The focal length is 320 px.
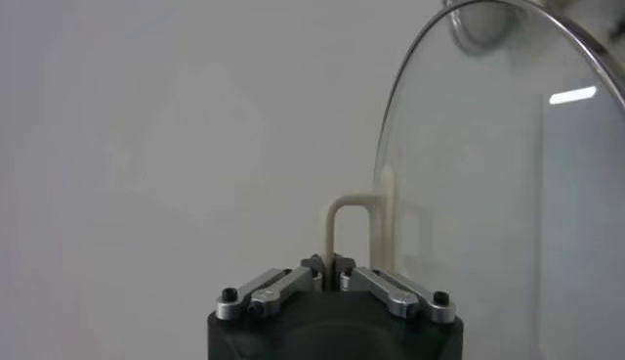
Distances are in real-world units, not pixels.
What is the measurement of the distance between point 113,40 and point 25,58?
0.16 metres

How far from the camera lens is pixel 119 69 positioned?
57.2 cm

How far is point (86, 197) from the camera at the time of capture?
58.7cm

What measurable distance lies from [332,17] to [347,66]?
0.09m

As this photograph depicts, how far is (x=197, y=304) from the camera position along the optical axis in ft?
1.97

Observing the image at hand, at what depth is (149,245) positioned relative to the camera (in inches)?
23.41

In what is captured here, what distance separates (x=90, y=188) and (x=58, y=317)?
0.842 ft

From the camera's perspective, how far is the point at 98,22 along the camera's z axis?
1.855 feet

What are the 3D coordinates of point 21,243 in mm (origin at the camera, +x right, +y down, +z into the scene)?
(-544, 115, 593)

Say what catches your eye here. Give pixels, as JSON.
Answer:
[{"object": "glass", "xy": [488, 197]}]

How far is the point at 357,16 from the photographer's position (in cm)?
53.7

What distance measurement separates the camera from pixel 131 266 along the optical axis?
590mm

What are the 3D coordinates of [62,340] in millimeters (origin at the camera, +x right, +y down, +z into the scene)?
(-483, 304, 609)

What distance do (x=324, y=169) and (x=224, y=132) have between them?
19.3cm

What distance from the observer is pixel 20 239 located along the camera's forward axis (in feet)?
1.94
